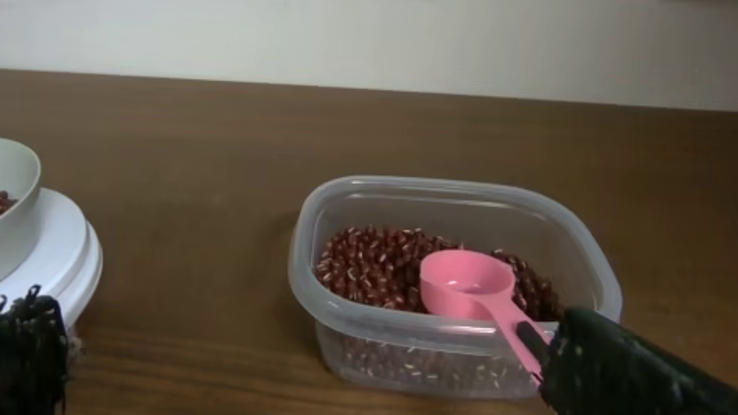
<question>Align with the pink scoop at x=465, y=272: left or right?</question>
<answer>right</answer>
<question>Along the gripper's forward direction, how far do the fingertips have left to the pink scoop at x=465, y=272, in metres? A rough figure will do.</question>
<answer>around 0.15 m</answer>
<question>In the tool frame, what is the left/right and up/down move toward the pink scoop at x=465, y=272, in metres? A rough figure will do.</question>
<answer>0.08 m right and 0.10 m down</answer>
